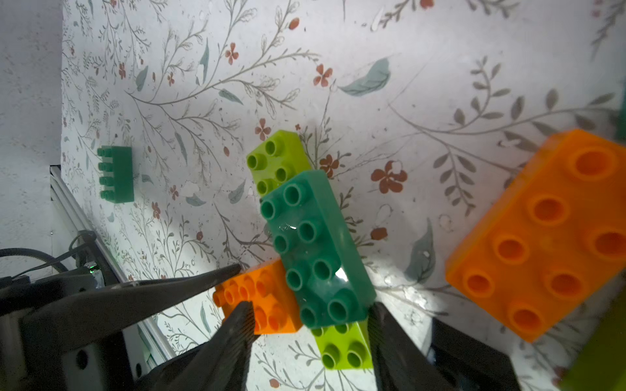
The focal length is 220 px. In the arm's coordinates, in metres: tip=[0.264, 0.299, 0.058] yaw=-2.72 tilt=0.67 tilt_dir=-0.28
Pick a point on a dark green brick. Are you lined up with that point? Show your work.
Dark green brick: pixel (315, 243)
Going straight down, the gripper lands at: (323, 304)
Offset right in the image ≈ -0.003 m
Offset up in the image ≈ 0.028 m
Image right, in the arm's axes = (cos(yaw), sin(yaw)) = (cos(-2.72), sin(-2.72)) = (-0.912, -0.409)
Image up, in the arm's axes = (-sin(yaw), cos(yaw)) = (0.409, -0.912)
Move = offset right * image right + offset up * image up = -0.003 * (-0.912, -0.409) + 0.028 * (0.409, -0.912) = (0.014, -0.024) m
Target = tip + move = (0.264, 0.299) + (0.014, -0.024) = (0.278, 0.275) m
Length of the move = sqrt(0.014^2 + (-0.024)^2) = 0.028 m
Lined up (within 0.02 m)? 0.028 >= 0.02, so no
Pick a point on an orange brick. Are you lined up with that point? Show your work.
Orange brick: pixel (267, 298)
Going straight down, the gripper lands at: (323, 304)
Offset right in the image ≈ -0.031 m
Offset up in the image ≈ -0.004 m
Image right, in the arm's axes = (cos(yaw), sin(yaw)) = (cos(-2.72), sin(-2.72)) = (-0.912, -0.409)
Image up, in the arm's axes = (-sin(yaw), cos(yaw)) = (0.409, -0.912)
Move = offset right * image right + offset up * image up = -0.031 * (-0.912, -0.409) + (-0.004) * (0.409, -0.912) = (0.027, 0.016) m
Target = tip + move = (0.264, 0.299) + (0.027, 0.016) = (0.291, 0.315) m
Length of the move = sqrt(0.027^2 + 0.016^2) = 0.031 m
Lined up (within 0.02 m)? 0.031 >= 0.02, so no
